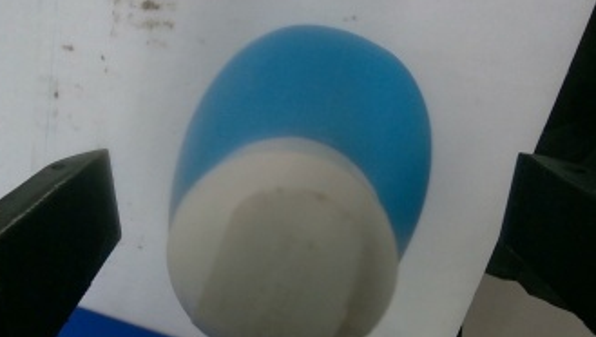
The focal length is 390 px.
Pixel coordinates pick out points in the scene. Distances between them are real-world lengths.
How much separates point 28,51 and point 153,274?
16.9 centimetres

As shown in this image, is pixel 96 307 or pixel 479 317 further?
pixel 479 317

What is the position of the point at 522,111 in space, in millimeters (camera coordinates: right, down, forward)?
(127, -33, 231)

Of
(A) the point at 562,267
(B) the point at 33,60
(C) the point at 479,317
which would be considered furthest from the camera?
(C) the point at 479,317

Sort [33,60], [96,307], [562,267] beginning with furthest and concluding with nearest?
[96,307]
[33,60]
[562,267]

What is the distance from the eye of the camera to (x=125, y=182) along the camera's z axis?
25.6cm

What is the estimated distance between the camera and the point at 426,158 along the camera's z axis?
24.1 cm

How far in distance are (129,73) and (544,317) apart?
1097 millimetres

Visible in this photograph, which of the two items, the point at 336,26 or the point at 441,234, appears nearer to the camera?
the point at 336,26

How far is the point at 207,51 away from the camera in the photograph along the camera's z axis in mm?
230

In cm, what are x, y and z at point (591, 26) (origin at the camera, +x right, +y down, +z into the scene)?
(24.9, -12.1, 34.5)

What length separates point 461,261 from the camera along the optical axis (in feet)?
0.845

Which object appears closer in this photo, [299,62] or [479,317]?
[299,62]

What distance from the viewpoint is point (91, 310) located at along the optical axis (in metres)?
0.283

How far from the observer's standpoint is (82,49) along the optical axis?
0.766 ft

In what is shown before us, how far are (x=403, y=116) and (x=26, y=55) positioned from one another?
239 mm

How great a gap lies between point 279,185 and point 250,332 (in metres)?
0.021

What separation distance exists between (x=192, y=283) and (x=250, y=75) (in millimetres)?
185

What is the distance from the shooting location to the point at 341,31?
0.733 feet

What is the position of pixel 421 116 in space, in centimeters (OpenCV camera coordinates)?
(7.1, -3.0, 23.4)

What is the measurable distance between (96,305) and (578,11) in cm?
35.6

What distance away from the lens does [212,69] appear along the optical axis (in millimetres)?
233

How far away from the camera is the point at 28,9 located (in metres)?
0.229
